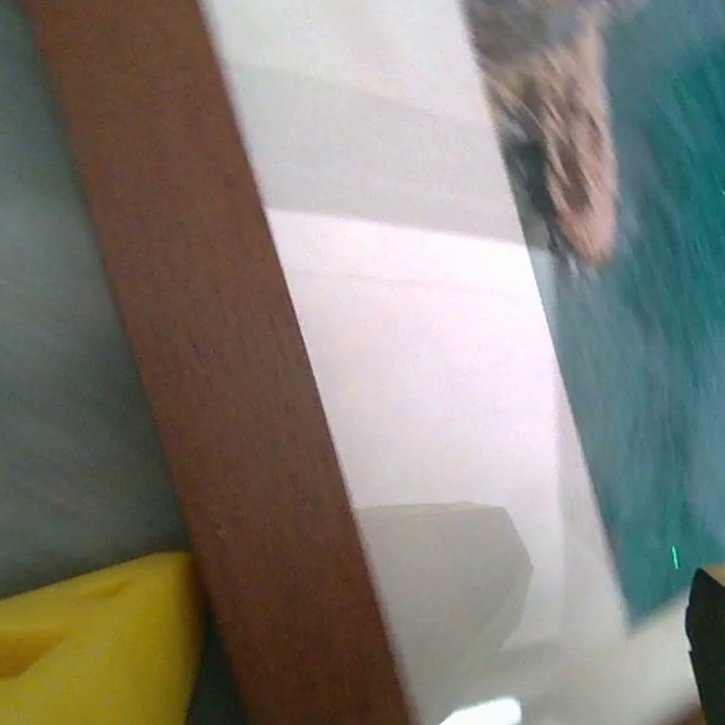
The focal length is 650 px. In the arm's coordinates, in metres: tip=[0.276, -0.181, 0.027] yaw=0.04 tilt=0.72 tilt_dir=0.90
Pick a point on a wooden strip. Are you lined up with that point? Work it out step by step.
Wooden strip: pixel (205, 379)
Spot straight below the gripper: (406, 579)
Error right in the picture ~ -0.034 m
Error up in the picture ~ 0.032 m
Picture right, in the arm's axes = (cos(yaw), sin(yaw)) = (cos(0.04), sin(0.04)) = (0.999, 0.040)
Picture up, in the arm's axes = (-sin(yaw), cos(yaw)) = (-0.040, 0.999)
Move = error right * picture right + error up * picture up = -0.034 * (0.999, 0.040) + 0.032 * (-0.040, 0.999) = (-0.035, 0.031) m
Goal = tip + move = (0.276, -0.181) + (-0.035, 0.031) = (0.241, -0.150) m
Distance to move = sqrt((-0.035)**2 + 0.031**2) = 0.047 m
Lined up (within 0.02 m)? 0.047 >= 0.02, so no
